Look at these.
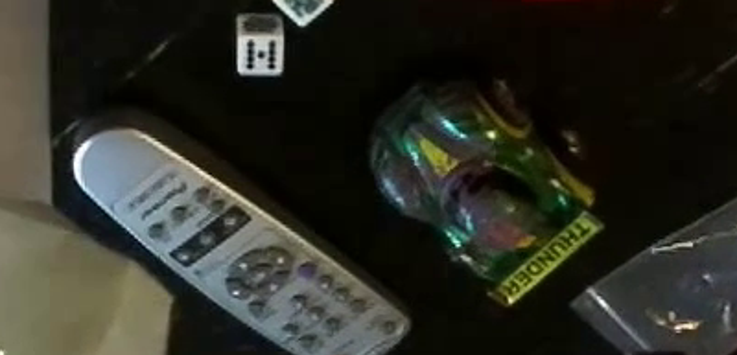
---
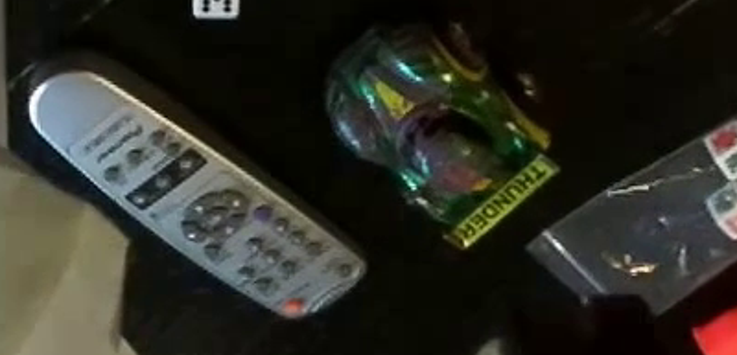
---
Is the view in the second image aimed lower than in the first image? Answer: yes
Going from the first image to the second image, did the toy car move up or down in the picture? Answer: up
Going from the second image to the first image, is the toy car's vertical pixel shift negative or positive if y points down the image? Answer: positive
